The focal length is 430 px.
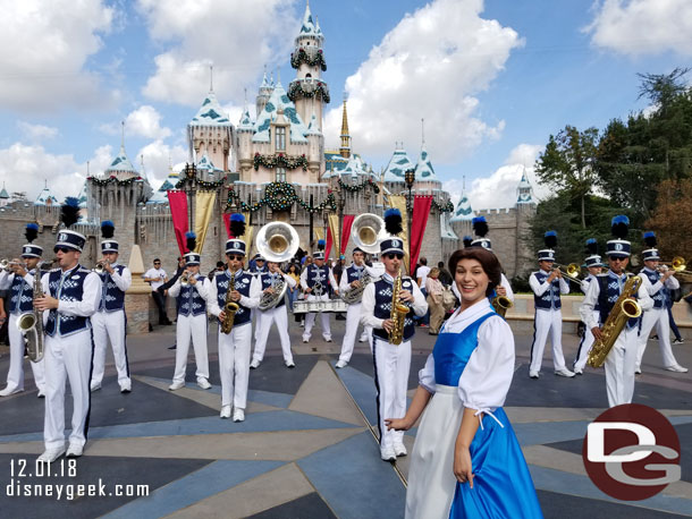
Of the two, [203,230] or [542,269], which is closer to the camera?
[542,269]

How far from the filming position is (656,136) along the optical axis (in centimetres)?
2847

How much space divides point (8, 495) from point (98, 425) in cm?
164

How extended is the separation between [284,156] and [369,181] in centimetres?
791

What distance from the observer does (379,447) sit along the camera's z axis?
4477 mm

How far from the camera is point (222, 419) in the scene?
5344 millimetres

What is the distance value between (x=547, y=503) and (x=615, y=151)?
119 feet

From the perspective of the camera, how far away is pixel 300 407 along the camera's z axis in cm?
579

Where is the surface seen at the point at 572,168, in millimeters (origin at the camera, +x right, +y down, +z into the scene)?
(18498, -7464, 35219)

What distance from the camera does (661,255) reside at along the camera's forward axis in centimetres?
1992

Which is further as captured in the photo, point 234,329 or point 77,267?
point 234,329

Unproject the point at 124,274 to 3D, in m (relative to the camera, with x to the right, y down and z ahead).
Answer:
(-3.53, 0.24, 6.86)

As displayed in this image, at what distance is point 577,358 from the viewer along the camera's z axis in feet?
26.0

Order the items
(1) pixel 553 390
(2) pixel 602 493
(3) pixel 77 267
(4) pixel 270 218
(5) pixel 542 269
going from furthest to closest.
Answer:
(4) pixel 270 218 > (5) pixel 542 269 > (1) pixel 553 390 > (3) pixel 77 267 > (2) pixel 602 493

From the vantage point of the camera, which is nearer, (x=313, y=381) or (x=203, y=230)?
(x=313, y=381)

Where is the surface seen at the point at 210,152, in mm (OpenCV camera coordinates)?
(-13096, -10356, 41625)

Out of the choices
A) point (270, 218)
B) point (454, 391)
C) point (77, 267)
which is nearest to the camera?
point (454, 391)

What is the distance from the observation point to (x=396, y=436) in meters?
4.31

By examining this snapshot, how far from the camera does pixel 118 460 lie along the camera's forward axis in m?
4.17

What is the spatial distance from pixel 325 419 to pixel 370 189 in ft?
105

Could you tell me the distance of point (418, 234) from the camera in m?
14.1

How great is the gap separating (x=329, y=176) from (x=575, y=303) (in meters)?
28.6

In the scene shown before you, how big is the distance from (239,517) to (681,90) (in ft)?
121
